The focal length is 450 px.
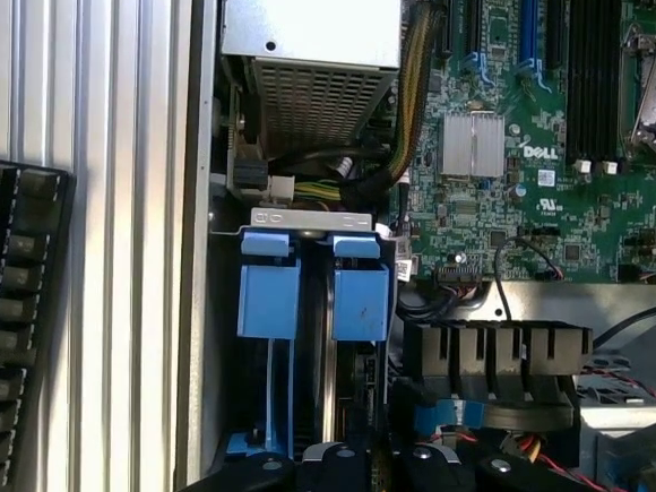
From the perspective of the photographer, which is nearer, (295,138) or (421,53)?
(421,53)

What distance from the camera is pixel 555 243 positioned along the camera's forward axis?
0.313 m

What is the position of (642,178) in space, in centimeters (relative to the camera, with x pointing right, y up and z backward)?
(23.3, 5.0, -32.0)

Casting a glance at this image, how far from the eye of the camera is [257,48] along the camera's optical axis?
15.0 cm

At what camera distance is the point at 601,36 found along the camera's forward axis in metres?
0.313

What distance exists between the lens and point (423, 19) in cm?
22.4

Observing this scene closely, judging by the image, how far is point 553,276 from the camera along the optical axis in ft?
0.992

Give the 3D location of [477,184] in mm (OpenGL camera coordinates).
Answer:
(104, 43, -307)

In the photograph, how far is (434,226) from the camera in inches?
11.98

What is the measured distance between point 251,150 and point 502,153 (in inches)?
7.35

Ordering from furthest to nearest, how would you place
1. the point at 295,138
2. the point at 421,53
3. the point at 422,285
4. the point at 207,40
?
1. the point at 422,285
2. the point at 295,138
3. the point at 421,53
4. the point at 207,40

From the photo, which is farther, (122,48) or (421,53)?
(122,48)

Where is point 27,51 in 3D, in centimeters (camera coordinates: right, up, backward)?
(-20.1, 13.1, -30.0)

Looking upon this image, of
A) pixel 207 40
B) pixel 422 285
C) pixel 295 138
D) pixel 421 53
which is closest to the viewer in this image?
pixel 207 40

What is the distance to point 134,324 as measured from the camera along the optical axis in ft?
1.021

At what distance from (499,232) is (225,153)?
8.24 inches

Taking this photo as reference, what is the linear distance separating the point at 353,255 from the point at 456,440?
11.8 cm

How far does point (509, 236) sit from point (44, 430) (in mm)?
346

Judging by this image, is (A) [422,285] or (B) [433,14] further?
(A) [422,285]

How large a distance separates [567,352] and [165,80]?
1.006 feet

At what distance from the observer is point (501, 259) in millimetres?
309

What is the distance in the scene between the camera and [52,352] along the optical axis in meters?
0.303

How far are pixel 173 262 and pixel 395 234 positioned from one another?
160 millimetres
